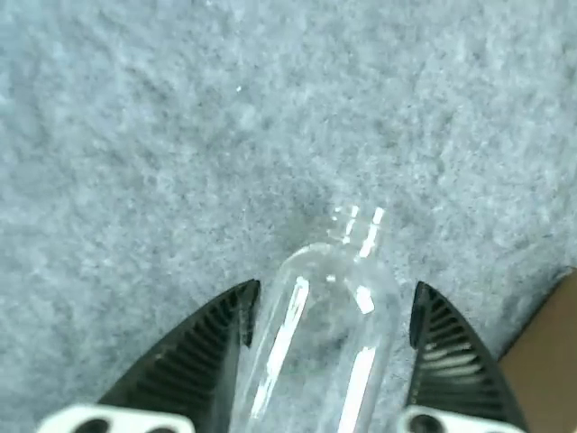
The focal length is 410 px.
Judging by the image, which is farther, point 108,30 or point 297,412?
point 297,412

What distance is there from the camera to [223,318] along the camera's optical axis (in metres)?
0.107

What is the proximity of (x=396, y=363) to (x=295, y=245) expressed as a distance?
0.216 feet

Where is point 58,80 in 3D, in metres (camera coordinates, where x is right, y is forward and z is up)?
(-0.065, 0.110, 0.037)

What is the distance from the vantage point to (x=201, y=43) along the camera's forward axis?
0.118 meters

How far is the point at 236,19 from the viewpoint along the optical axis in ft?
0.393

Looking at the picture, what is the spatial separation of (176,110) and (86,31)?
3.0cm

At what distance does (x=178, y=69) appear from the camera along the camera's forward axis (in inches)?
4.65

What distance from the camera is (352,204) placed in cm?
14.2

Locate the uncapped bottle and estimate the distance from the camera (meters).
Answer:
(320, 353), 0.150 meters

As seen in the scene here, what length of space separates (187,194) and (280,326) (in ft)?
0.185

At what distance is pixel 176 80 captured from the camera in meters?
0.119

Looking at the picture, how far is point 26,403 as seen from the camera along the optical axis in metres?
0.125

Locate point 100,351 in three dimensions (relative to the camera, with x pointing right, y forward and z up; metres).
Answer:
(-0.062, 0.128, -0.042)

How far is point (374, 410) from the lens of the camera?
0.162 m

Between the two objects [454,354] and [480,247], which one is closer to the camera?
[454,354]

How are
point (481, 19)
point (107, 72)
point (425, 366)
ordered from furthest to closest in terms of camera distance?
1. point (481, 19)
2. point (107, 72)
3. point (425, 366)
